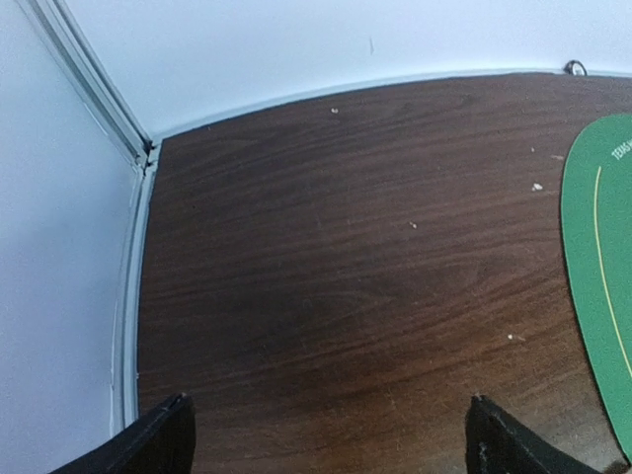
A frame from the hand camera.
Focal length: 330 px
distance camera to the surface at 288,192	28.2 cm.
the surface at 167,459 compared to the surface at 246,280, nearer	The surface at 167,459.
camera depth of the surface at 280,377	20.8 cm.
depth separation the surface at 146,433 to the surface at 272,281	17.6 cm.
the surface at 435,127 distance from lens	29.9 cm.
